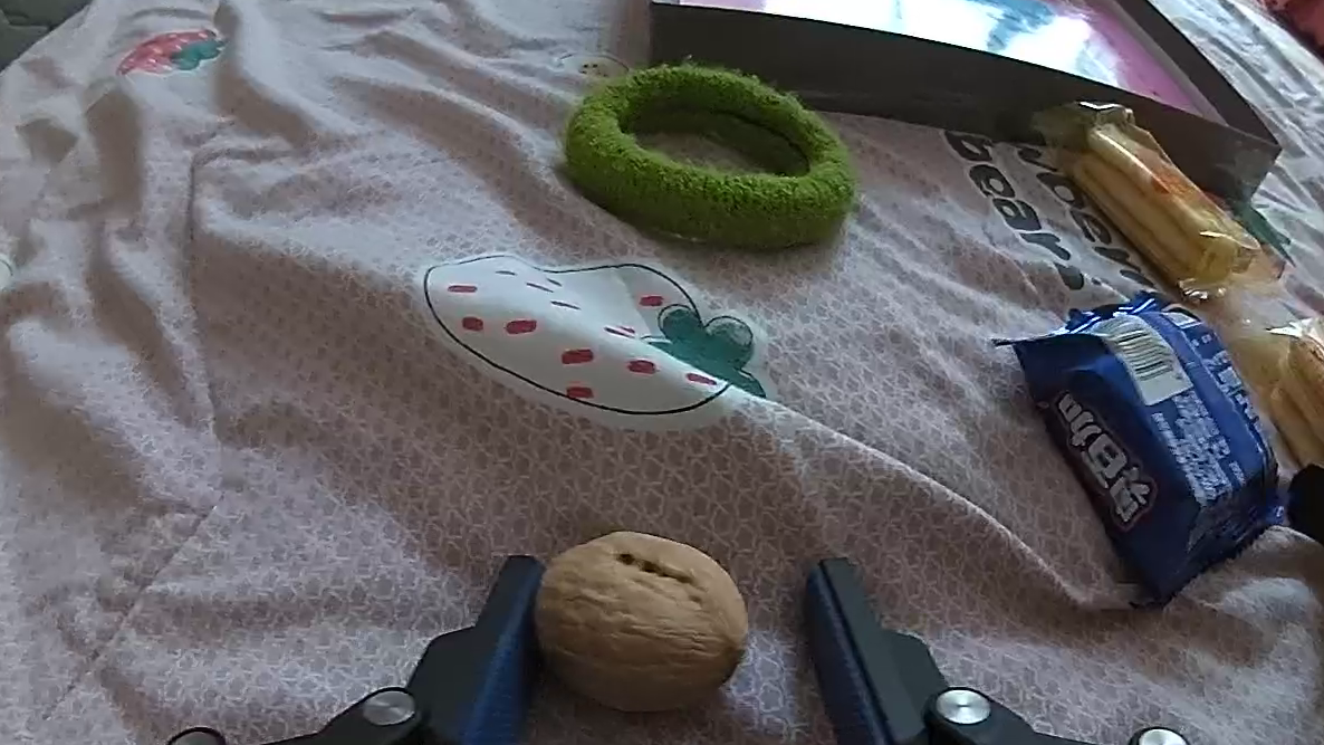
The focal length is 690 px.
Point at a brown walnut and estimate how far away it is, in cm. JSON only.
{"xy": [643, 620], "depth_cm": 9.7}
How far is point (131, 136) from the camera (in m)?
0.182
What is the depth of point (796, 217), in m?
0.165
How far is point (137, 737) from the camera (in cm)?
8.3
